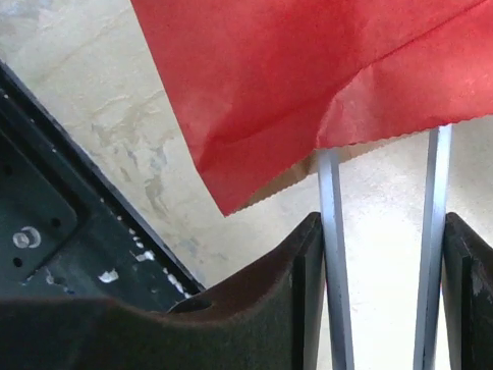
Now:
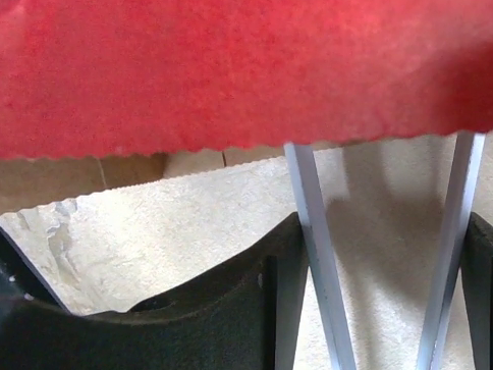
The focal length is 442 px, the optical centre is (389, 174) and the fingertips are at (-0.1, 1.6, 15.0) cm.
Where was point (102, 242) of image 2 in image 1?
[186, 187]
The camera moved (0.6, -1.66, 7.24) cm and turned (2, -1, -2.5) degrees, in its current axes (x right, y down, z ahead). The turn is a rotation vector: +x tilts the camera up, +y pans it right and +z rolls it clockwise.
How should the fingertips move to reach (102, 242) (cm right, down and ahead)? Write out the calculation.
Match in image 1: (186, 187)
Lens distortion: small
Without the rotation = (186, 187) rotated by (-2, 1, 2.5) degrees = (194, 194)
Parallax in x = 194 − 102 = 92 px
Pixels from centre = 194 − 389 = -195 px
Depth = (focal length × move right − pixels from centre × move ahead) / parallax = (442 × 0.6 − (-195) × 7.24) / 92 = (265.2 − (-1411.8)) / 92 = 1677 / 92 = 18.2 cm
Right of the camera ≈ -12.0 cm
Down from the camera ≈ 2.9 cm
From the fingertips = (right, down, depth) − fingertips = (-12.0, 2.9, 18.2) − (-0.1, 1.6, 15.0) = (-11.9, 1.3, 3.2) cm
If I closed now, would that point be between the fingertips? no
